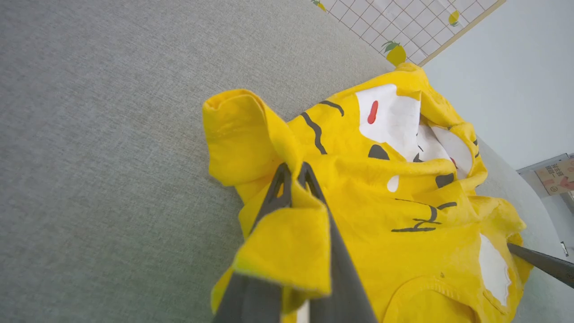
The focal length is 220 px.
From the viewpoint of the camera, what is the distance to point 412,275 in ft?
0.557

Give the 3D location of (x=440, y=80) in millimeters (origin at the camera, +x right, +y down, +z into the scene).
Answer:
(731, -344, 1016)

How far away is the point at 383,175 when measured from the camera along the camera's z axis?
0.189 meters

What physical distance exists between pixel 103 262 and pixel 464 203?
269 mm

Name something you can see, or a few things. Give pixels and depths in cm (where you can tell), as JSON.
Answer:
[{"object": "white checked sheet", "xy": [403, 26], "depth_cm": 73.1}, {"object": "cardboard box", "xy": [558, 175]}]

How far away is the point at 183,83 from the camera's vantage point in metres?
0.149

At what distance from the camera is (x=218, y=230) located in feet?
0.409

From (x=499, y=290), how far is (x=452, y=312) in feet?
0.321

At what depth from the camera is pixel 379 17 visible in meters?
0.728

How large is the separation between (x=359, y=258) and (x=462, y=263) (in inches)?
5.12

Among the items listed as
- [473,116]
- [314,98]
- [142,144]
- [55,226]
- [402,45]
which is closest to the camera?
[55,226]

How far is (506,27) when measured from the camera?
782 mm

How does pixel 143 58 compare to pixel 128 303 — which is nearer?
pixel 128 303

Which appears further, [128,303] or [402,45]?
[402,45]

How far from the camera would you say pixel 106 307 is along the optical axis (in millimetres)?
94

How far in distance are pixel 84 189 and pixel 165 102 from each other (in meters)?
0.065

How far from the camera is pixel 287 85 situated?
0.194 metres

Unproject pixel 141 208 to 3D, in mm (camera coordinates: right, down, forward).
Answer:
(-75, 29, 112)
